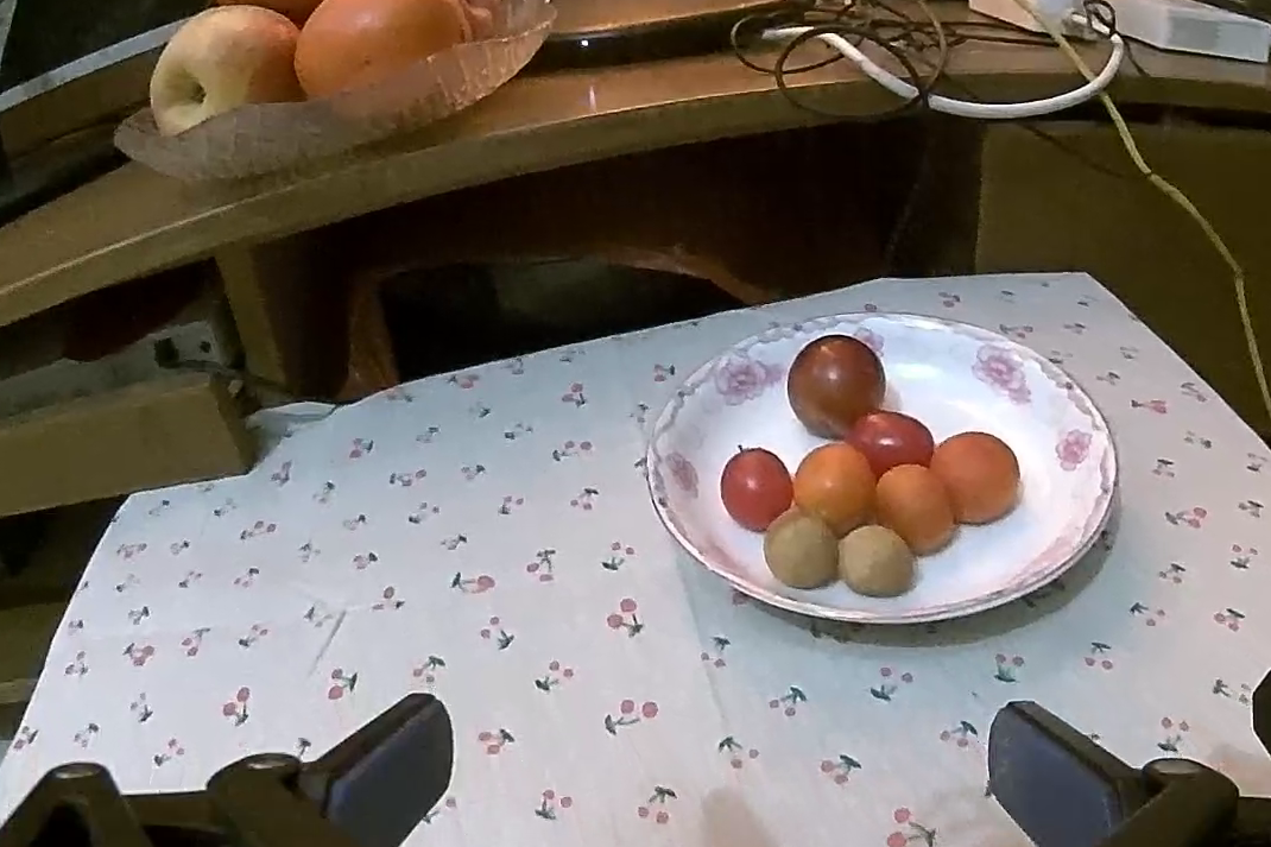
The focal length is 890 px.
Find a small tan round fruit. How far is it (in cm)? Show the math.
Position in the image: (873, 560)
Endpoints: (840, 561), (914, 561)
Apparent size = 914 - 840 = 74 px
Actual size ≈ 2.6 cm
Depth = focal length × actual size / apparent size = 890 × 2.6 / 74 = 31.3 cm
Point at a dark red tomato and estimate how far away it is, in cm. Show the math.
Position in the image: (754, 485)
Endpoints: (730, 513), (782, 461)
Apparent size = √((782 - 730)² + (513 - 461)²) = 74 px
Actual size ≈ 2.7 cm
Depth = focal length × actual size / apparent size = 890 × 2.7 / 74 = 32.5 cm
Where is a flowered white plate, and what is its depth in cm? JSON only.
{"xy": [959, 378], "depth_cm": 38.5}
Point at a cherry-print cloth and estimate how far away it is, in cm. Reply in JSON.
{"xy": [682, 769], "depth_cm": 27.3}
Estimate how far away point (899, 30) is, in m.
0.457
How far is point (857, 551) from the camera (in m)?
0.302
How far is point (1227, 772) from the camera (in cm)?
24.2
